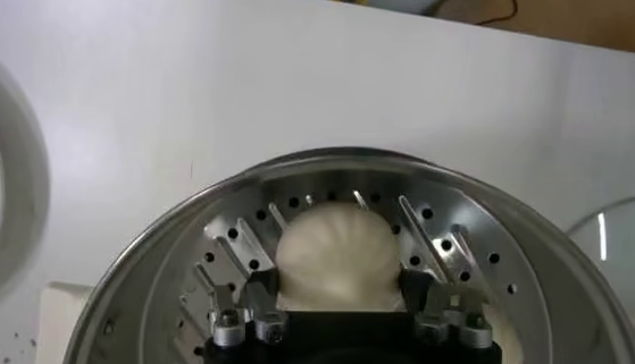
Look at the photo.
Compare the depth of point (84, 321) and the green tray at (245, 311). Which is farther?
I don't see a green tray.

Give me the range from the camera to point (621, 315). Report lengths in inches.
7.0 in

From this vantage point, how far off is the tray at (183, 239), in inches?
9.5 in

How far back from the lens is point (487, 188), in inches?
6.5 in

